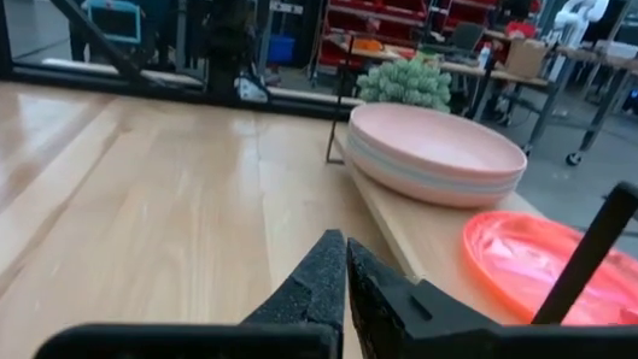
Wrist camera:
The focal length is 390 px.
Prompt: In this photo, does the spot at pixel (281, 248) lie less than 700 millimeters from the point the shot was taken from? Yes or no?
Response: yes

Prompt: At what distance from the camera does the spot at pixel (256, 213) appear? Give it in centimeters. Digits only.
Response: 40.8

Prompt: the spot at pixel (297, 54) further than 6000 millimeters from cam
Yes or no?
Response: no

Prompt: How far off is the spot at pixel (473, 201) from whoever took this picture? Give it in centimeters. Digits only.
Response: 37.3

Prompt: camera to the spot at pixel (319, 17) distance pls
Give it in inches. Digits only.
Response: 153.2

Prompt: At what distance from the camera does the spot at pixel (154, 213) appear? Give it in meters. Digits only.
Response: 0.370

